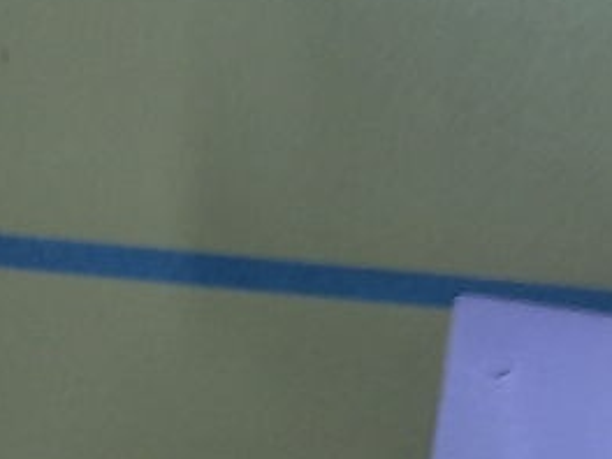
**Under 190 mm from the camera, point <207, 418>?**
No

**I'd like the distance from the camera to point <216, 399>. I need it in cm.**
About 32.0 cm

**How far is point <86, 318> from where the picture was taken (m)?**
About 0.329 m

